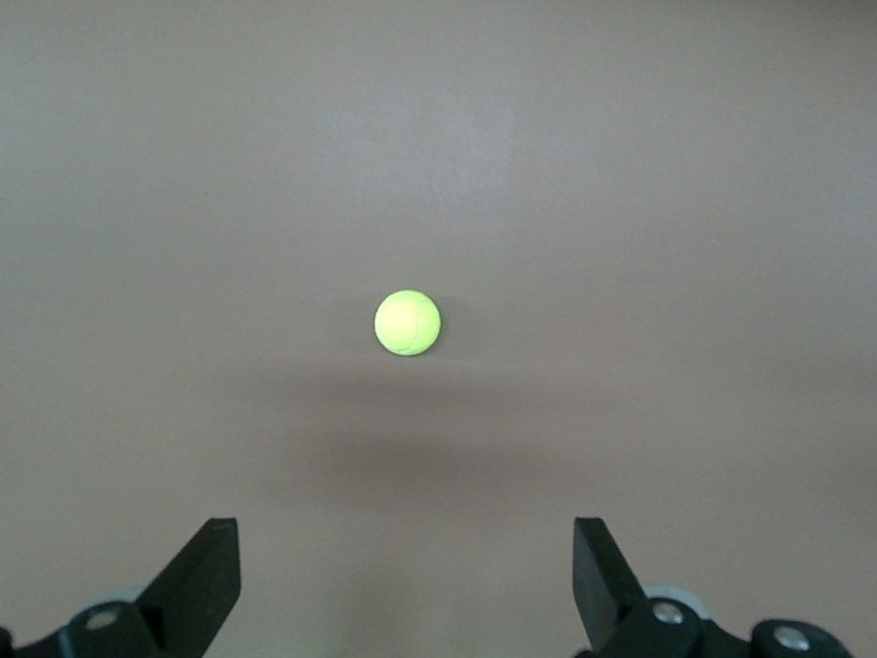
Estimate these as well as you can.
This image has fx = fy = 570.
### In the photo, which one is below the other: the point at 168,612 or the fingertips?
the point at 168,612

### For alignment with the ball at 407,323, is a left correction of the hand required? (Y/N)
Y

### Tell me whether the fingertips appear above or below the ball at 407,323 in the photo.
below

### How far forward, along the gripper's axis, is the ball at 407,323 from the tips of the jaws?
approximately 398 mm

